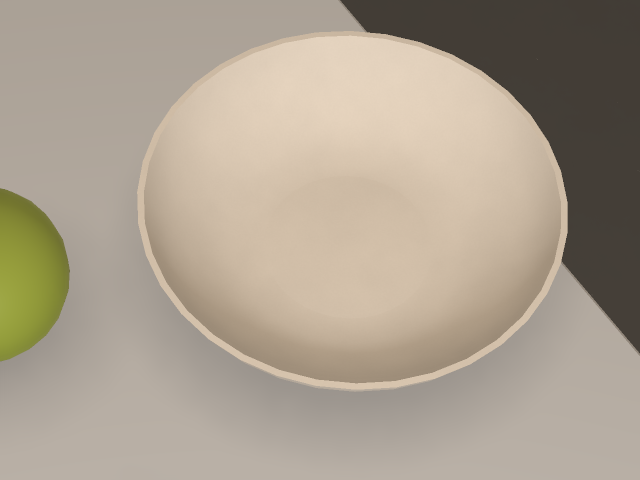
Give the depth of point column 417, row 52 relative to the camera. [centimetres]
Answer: 75.3 cm
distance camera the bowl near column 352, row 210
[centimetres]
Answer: 74.8 cm
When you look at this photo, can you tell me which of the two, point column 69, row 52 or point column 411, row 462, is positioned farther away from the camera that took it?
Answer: Point column 69, row 52
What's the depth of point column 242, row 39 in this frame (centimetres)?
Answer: 80.7 cm
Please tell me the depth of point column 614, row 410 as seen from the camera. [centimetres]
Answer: 70.0 cm
